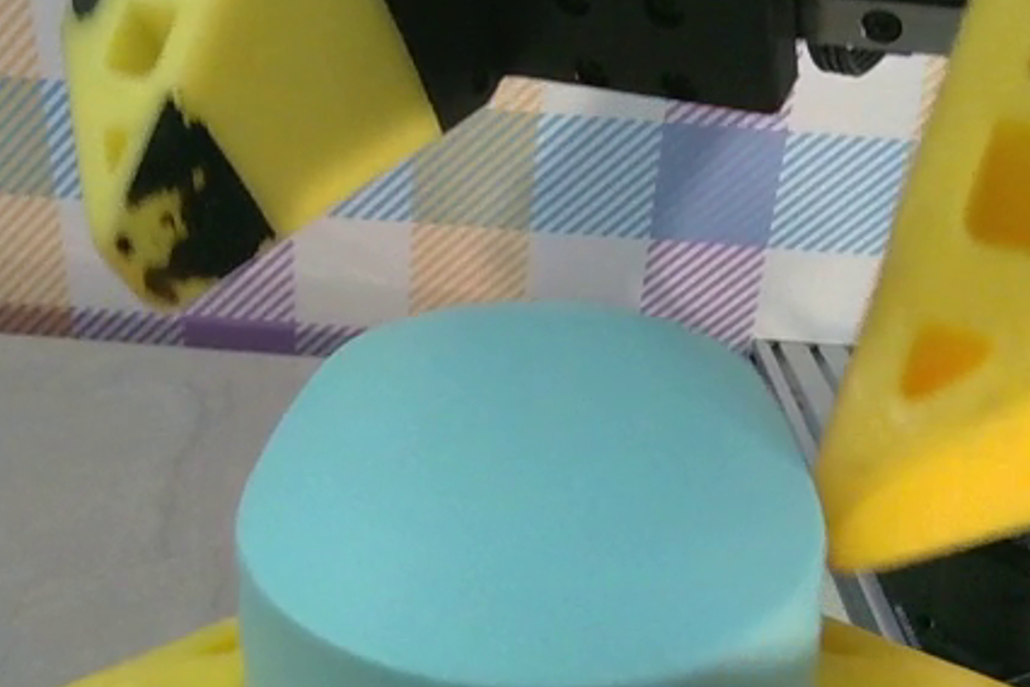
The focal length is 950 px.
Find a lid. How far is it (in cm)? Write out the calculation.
Pixel: (530, 528)
Opposite edges: (240, 561), (820, 561)
Size in the image = 820 − 240 = 580 px
Actual size ≈ 3.7 cm
Depth = focal length × actual size / size in the image = 950 × 3.7 / 580 = 6.1 cm
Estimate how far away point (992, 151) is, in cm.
6.8
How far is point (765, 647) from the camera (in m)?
0.056
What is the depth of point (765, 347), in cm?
72.0
